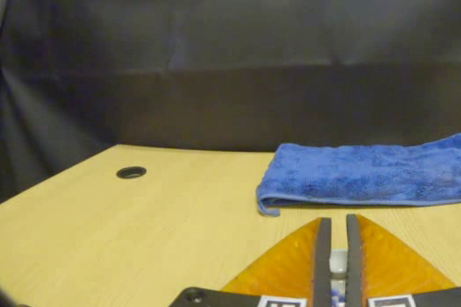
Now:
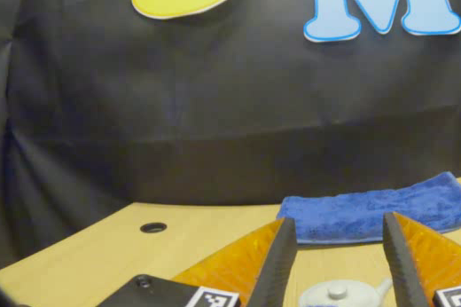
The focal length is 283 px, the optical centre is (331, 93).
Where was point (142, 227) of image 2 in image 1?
[119, 172]
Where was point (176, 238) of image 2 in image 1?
[155, 184]
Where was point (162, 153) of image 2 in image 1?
[151, 89]
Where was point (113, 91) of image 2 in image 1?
[108, 22]
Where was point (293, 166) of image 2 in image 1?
[293, 110]
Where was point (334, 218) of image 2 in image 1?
[335, 172]
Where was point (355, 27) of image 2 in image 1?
out of view
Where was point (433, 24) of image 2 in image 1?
out of view
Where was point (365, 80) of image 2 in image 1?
[384, 22]
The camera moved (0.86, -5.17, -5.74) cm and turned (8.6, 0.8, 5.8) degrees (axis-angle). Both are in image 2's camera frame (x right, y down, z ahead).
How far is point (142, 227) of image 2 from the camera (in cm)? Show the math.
In image 1: (119, 172)
Lens distortion: too large to triangulate
Estimated depth ≈ 42.6 cm
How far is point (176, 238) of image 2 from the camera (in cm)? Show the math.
In image 1: (155, 184)
Lens distortion: too large to triangulate
Estimated depth ≈ 40.1 cm
